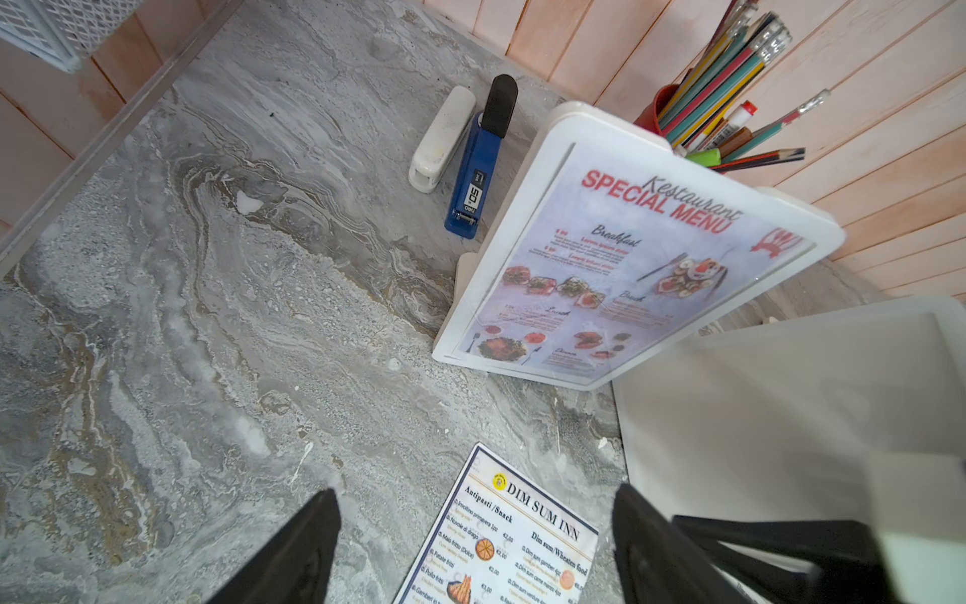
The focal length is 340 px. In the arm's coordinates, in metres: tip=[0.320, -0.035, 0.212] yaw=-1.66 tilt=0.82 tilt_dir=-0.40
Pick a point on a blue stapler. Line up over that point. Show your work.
Blue stapler: pixel (472, 178)
Going straight down, the gripper lands at: (399, 449)
Offset right in the picture ≈ 0.048 m
Offset up in the picture ≈ 0.220 m
Picture right, in the arm's axes = (cos(yaw), sin(yaw)) = (cos(-1.66), sin(-1.66)) = (-0.089, -0.996)
Picture up, in the arm's axes = (-sin(yaw), cos(yaw)) = (0.996, -0.089)
Move = offset right * picture right + offset up * picture up = 0.048 * (-0.089, -0.996) + 0.220 * (0.996, -0.089) = (0.215, -0.067) m
Target = tip + move = (0.320, -0.035) + (0.215, -0.067) = (0.535, -0.102) m
Distance to move = sqrt(0.215^2 + (-0.067)^2) = 0.225 m
Lined up before the move (within 0.02 m)? 0.225 >= 0.02, so no
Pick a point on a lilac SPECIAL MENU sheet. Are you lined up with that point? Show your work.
Lilac SPECIAL MENU sheet: pixel (627, 260)
Going straight down, the gripper lands at: (399, 449)
Offset right in the picture ≈ 0.103 m
Offset up in the picture ≈ 0.100 m
Picture right, in the arm's axes = (cos(yaw), sin(yaw)) = (cos(-1.66), sin(-1.66)) = (-0.089, -0.996)
Picture up, in the arm's axes = (-sin(yaw), cos(yaw)) = (0.996, -0.089)
Move = offset right * picture right + offset up * picture up = 0.103 * (-0.089, -0.996) + 0.100 * (0.996, -0.089) = (0.090, -0.111) m
Target = tip + move = (0.320, -0.035) + (0.090, -0.111) = (0.410, -0.146) m
Distance to move = sqrt(0.090^2 + (-0.111)^2) = 0.143 m
Lined up (within 0.02 m)? 0.143 >= 0.02, so no
